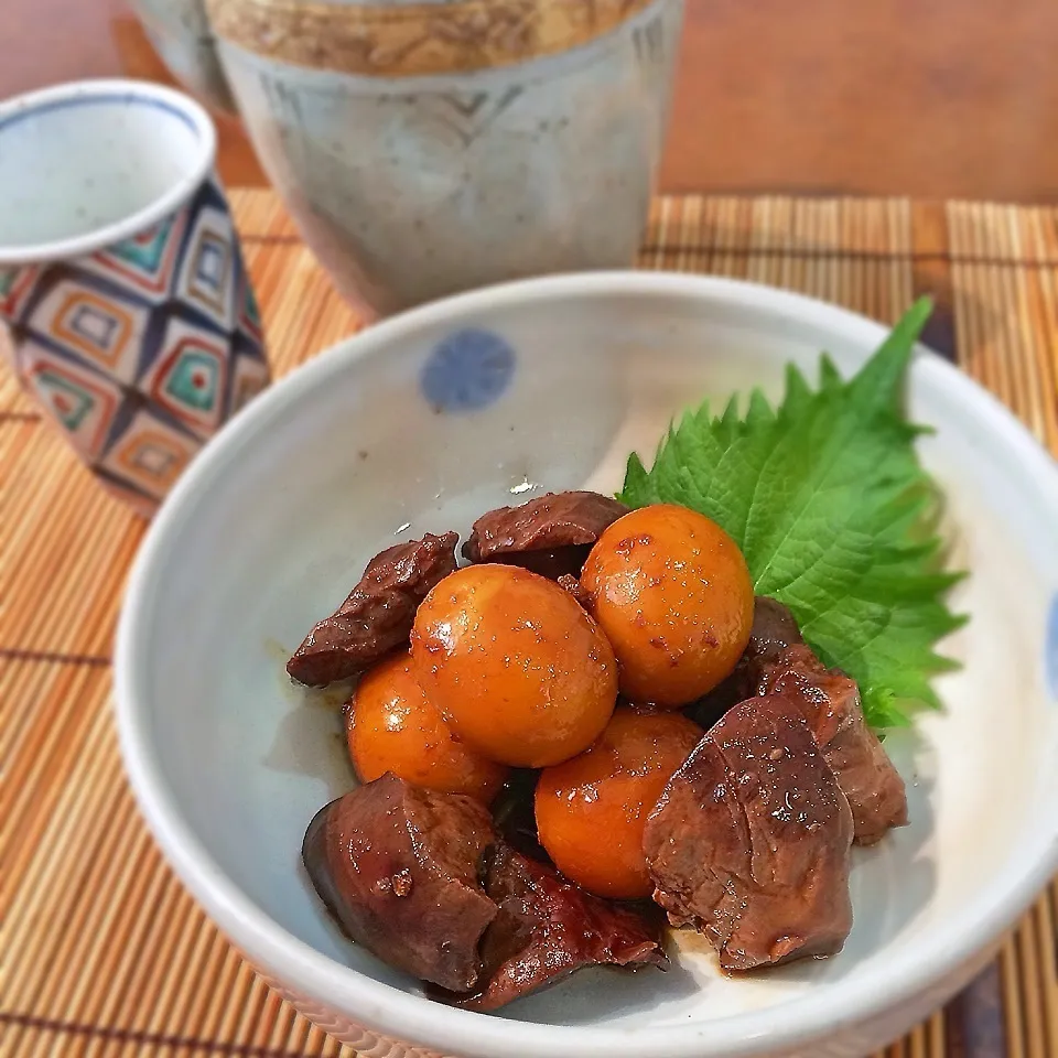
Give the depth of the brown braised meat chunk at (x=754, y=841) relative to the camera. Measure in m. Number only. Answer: 0.209
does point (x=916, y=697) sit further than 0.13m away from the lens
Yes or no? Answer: yes
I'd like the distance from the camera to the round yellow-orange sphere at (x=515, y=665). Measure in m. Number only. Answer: 0.217
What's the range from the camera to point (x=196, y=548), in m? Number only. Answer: 0.240
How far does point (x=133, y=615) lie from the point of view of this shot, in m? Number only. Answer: 0.227
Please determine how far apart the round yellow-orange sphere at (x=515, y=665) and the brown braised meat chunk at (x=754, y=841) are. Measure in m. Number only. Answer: 0.039
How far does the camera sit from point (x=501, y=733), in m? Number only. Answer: 0.219
